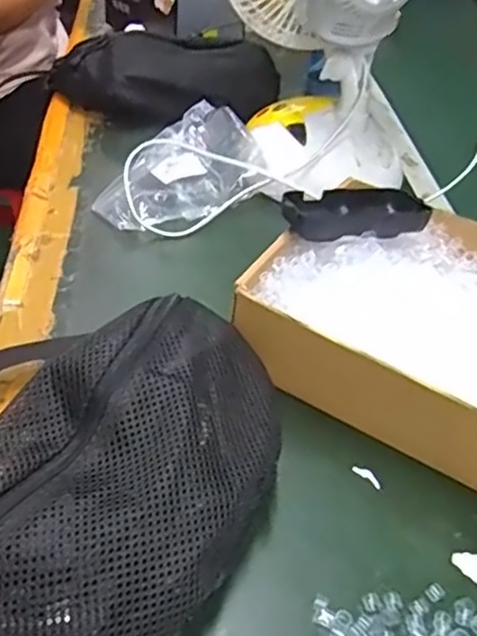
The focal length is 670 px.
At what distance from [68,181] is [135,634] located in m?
0.477

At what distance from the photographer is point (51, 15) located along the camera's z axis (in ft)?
3.579

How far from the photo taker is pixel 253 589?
371mm

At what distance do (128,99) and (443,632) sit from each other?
0.616 meters

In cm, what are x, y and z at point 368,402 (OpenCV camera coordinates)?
(8.3, 5.5, 44.2)

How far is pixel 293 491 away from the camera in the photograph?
1.385ft

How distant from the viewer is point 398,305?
47.0 centimetres

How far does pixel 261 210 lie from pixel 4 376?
323mm

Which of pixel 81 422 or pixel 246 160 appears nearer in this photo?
pixel 81 422

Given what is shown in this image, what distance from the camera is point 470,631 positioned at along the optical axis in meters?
0.369

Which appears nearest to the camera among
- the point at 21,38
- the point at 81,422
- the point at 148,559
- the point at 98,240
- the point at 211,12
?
the point at 148,559

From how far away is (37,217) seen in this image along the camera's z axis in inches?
24.07

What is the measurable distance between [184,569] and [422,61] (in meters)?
1.601

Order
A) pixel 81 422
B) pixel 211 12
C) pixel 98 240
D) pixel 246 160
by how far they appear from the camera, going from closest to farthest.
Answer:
pixel 81 422 < pixel 98 240 < pixel 246 160 < pixel 211 12

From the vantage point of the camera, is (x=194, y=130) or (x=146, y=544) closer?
(x=146, y=544)

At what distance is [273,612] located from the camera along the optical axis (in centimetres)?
36.4

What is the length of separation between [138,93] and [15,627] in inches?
23.89

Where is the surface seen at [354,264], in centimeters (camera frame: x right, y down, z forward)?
(8.1, -3.8, 48.7)

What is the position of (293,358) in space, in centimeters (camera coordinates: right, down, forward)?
(3.6, 2.8, 45.4)

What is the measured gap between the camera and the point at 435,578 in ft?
1.284

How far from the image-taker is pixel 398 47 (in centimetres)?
169.2

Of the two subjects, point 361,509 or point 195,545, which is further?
point 361,509

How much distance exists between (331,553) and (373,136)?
1.422ft
